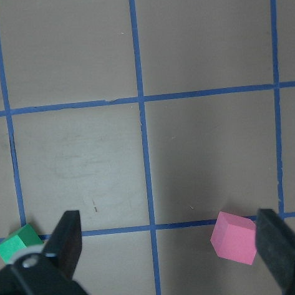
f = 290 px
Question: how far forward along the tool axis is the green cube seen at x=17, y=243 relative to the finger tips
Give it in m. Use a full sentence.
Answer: The approach depth from the fingertips to the green cube seen at x=17, y=243 is about 0.296 m.

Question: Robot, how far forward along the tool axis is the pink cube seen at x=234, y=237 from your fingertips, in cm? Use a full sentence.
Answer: The gripper's remaining advance to be level with the pink cube seen at x=234, y=237 is 28.4 cm.

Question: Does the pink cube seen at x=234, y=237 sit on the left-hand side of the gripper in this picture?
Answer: No.

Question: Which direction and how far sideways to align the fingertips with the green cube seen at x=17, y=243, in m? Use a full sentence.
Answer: The off-center distance of the green cube seen at x=17, y=243 from the gripper centerline is 0.238 m to the left.

